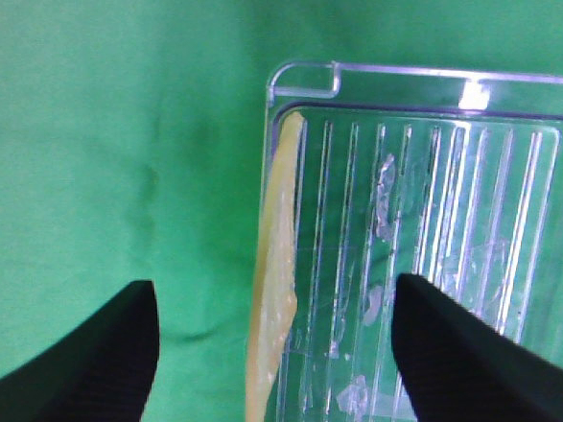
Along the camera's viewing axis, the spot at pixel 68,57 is 17.7 cm out.
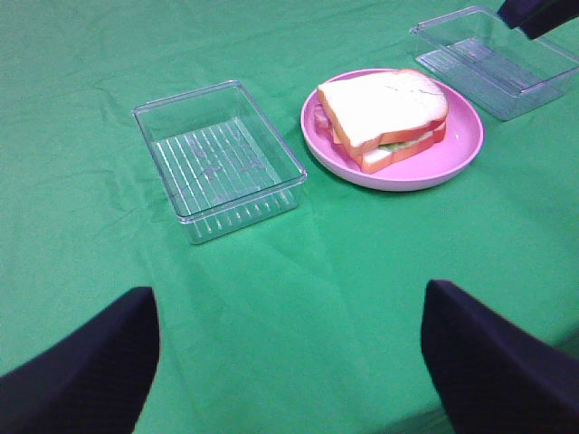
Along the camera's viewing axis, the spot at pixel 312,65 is 66.5 cm out.
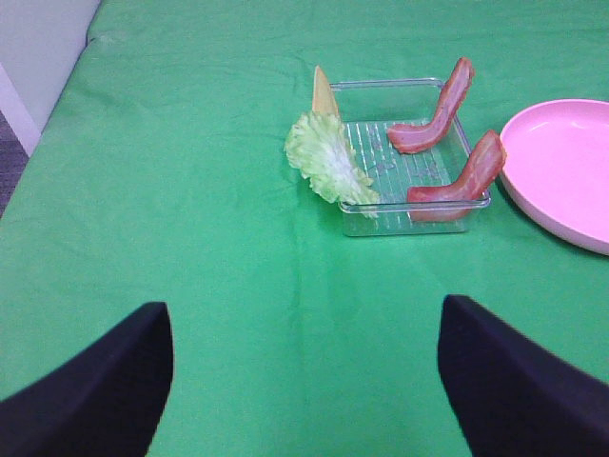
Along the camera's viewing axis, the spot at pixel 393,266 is 42.6 cm out.
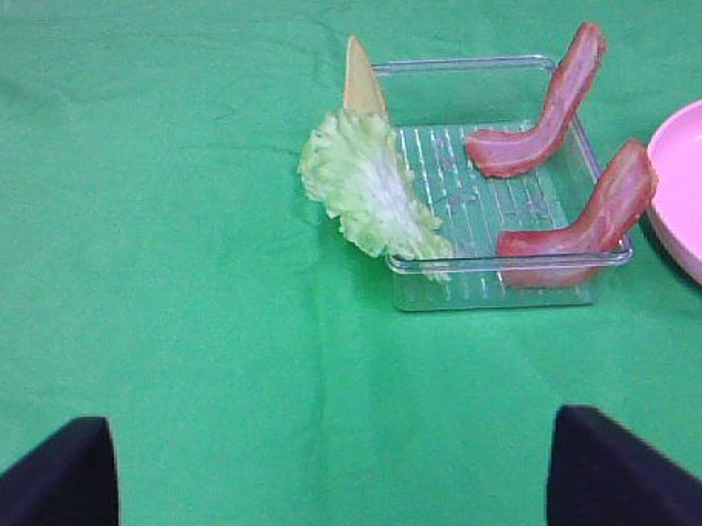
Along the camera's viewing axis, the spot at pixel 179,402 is 40.7 cm out.
